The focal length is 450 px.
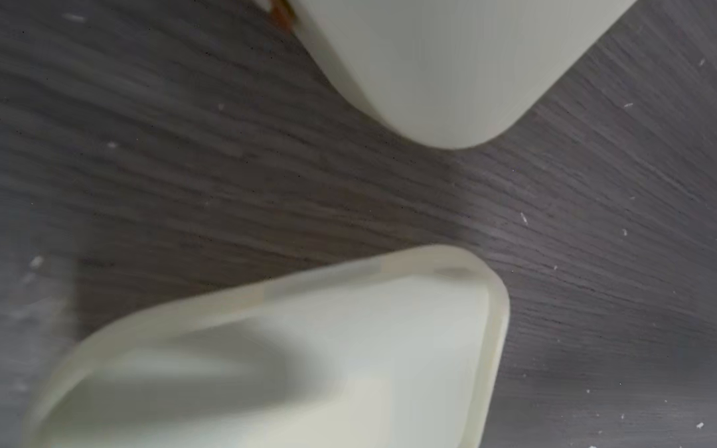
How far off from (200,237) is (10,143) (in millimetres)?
36

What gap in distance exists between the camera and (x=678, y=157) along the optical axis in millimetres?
173

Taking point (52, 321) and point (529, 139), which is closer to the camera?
point (52, 321)

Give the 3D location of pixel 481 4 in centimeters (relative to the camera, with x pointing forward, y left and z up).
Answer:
(9.0, -2.6, 4.2)

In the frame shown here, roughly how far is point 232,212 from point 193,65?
0.031 metres

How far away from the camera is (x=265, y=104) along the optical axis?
11.1 cm

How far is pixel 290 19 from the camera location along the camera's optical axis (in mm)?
93

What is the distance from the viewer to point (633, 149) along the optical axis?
0.161 metres

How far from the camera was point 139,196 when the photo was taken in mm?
108

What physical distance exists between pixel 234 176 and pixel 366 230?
0.038m

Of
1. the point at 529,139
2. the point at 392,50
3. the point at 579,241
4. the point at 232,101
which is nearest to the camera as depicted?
the point at 392,50

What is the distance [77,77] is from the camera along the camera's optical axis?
3.85 inches

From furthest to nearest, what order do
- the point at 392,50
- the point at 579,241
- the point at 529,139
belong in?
1. the point at 579,241
2. the point at 529,139
3. the point at 392,50

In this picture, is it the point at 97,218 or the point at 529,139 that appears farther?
the point at 529,139

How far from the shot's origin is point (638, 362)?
216mm

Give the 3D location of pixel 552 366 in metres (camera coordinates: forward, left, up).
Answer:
(0.186, -0.088, -0.061)

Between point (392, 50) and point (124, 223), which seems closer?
point (392, 50)

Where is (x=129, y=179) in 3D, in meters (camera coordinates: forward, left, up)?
(0.106, 0.047, 0.008)

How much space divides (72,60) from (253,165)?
0.036 m

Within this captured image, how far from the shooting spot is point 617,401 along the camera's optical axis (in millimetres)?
221

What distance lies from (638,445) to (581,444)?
2.65 inches

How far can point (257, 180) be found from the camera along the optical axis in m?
0.115

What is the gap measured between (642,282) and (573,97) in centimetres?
10.6
